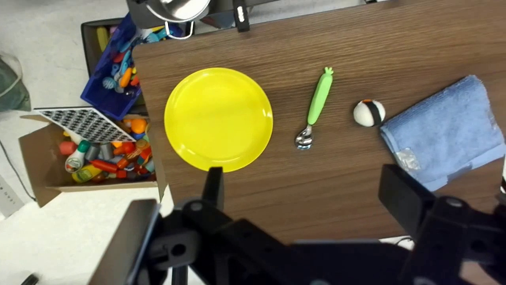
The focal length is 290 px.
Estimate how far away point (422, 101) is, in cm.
49.5
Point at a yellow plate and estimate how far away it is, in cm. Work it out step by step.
Position in the image: (218, 118)
Edges: (164, 119), (272, 119)
Size in pixels = 272 - 164 = 108 px
Physical size: about 18.8 cm
Distance from the camera = focal length * physical size / size in pixels = 290 * 18.8 / 108 = 50.5 cm
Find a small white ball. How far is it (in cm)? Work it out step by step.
Position in the image: (369, 113)
Edges: (353, 113), (385, 113)
Size in pixels = 385 - 353 = 32 px
Physical size: about 5.1 cm
Distance from the camera = focal length * physical size / size in pixels = 290 * 5.1 / 32 = 46.2 cm
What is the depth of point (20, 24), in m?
1.122
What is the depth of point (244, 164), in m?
0.526
